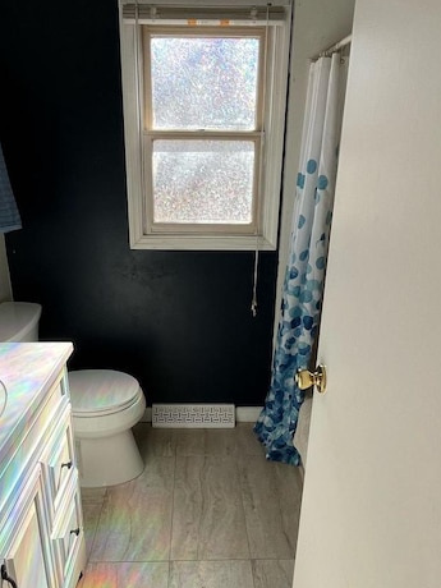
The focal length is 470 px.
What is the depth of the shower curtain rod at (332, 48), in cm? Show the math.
Endpoints: (311, 62), (351, 38)
Physical size ≈ 16.5 cm
Size in pixels = √((351 - 311)² + (62 - 38)²) = 47 px
Distance = focal length · physical size / size in pixels = 470 · 16.5 / 47 = 165.0 cm
